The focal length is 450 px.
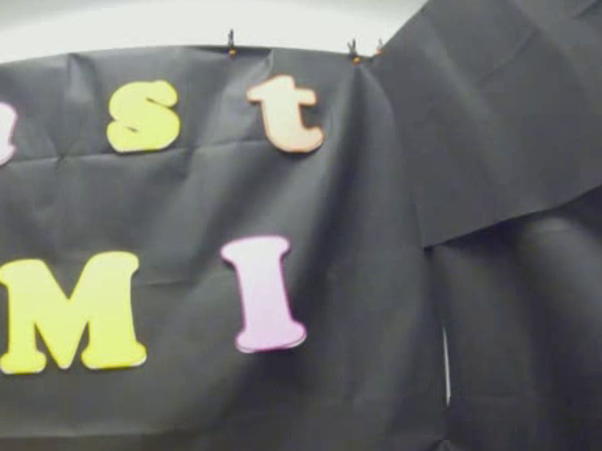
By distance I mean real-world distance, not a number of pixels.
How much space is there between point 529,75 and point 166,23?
126.3 cm

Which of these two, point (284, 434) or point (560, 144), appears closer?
point (560, 144)

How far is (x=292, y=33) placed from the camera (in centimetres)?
146.5

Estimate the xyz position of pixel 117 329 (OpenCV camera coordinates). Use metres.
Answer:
(-0.422, 0.266, 0.922)

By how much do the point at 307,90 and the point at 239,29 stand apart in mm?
417

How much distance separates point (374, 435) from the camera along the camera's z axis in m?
0.94

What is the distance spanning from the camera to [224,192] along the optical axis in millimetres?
1106

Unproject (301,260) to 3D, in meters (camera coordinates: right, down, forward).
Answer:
(0.001, 0.093, 1.052)

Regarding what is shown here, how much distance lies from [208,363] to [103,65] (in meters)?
1.08

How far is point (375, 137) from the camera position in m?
1.25

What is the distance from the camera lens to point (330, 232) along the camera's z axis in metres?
1.11

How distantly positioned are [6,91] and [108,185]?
1.835ft

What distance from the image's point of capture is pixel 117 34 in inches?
53.32

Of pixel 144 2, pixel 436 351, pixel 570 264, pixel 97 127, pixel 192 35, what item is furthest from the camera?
pixel 144 2

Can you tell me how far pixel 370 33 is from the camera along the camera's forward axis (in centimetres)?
152.1

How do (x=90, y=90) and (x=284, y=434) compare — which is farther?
(x=90, y=90)

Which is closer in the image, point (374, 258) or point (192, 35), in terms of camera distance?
point (374, 258)

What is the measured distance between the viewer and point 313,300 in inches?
40.73

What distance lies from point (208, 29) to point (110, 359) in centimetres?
128.1

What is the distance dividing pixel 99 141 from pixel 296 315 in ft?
2.49

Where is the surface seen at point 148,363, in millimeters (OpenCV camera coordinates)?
(-342, 351, 903)

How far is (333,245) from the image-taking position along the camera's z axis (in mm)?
1107

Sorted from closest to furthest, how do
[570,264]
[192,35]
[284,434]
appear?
[570,264] < [284,434] < [192,35]
